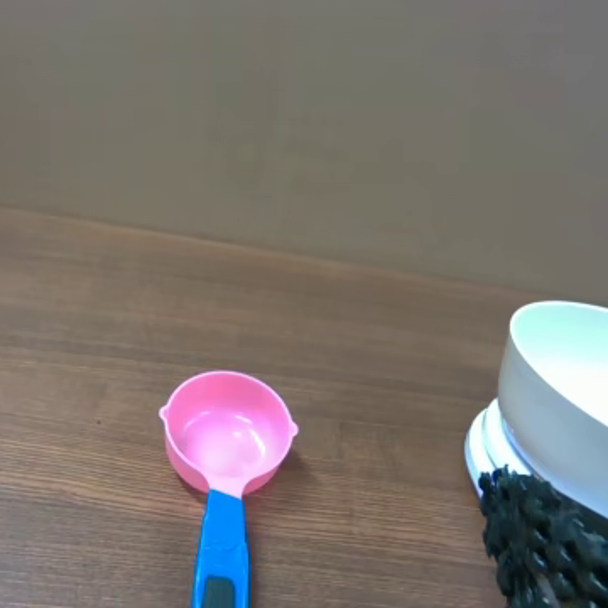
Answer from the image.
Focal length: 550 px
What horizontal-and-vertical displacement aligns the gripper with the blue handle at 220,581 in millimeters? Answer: Translate 10 mm left and 148 mm down.
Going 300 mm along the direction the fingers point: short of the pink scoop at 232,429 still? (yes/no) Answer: No.
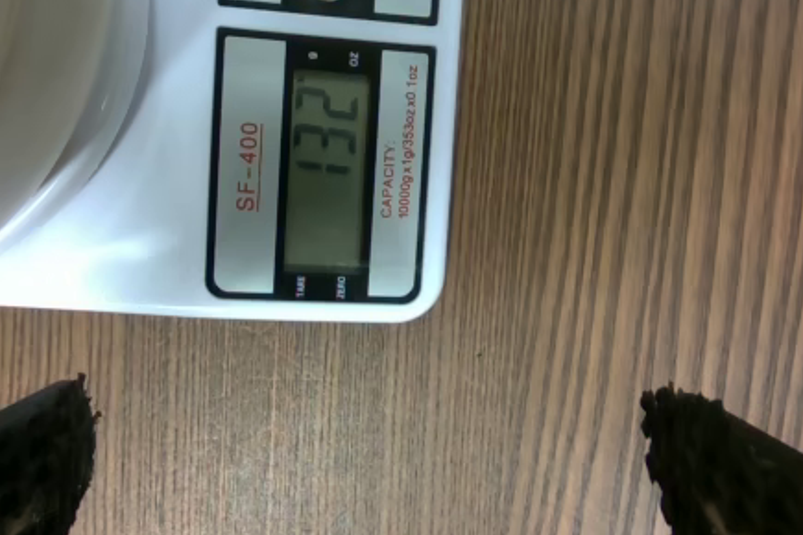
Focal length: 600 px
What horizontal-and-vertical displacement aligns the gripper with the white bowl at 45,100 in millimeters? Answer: Translate 50 mm left and 48 mm up.
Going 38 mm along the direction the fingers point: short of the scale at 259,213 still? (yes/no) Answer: Yes.
